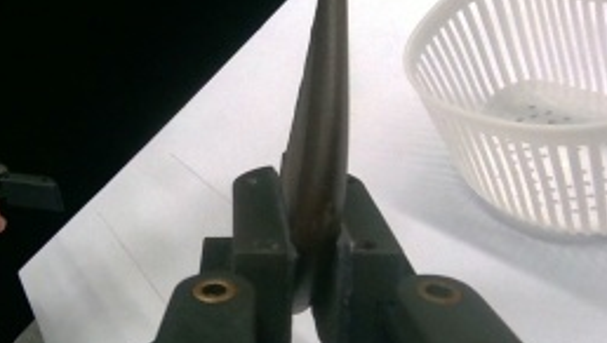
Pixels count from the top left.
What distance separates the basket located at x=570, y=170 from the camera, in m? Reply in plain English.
Roughly 0.234 m.
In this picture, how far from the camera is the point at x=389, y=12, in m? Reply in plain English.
Maybe 0.477 m.
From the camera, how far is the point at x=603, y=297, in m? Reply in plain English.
Roughly 0.257 m.
